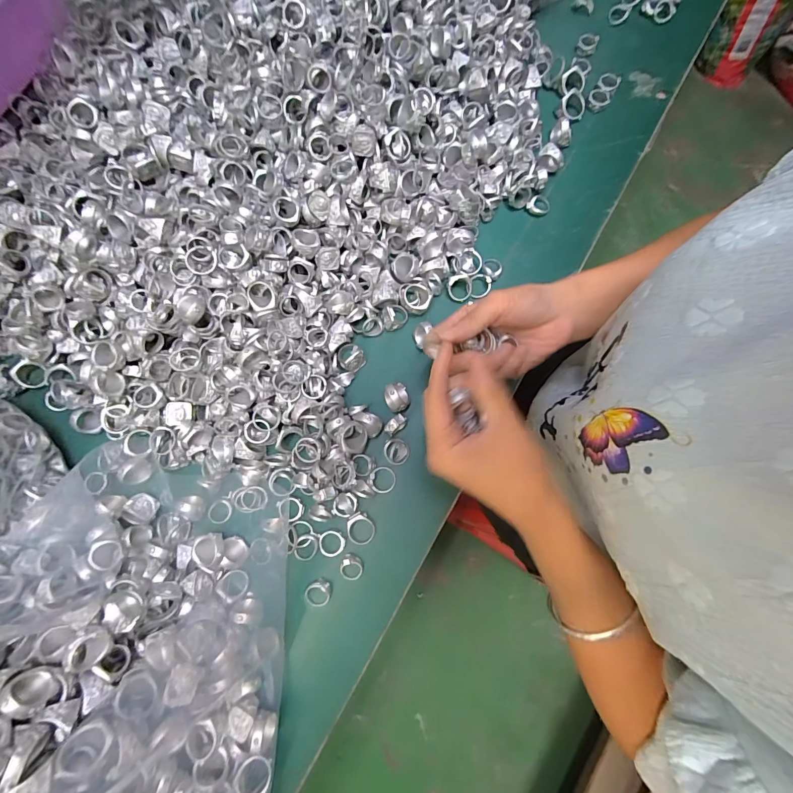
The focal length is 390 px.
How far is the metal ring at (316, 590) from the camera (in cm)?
33.7
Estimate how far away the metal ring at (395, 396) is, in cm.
36.1
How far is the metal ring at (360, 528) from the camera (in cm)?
34.5
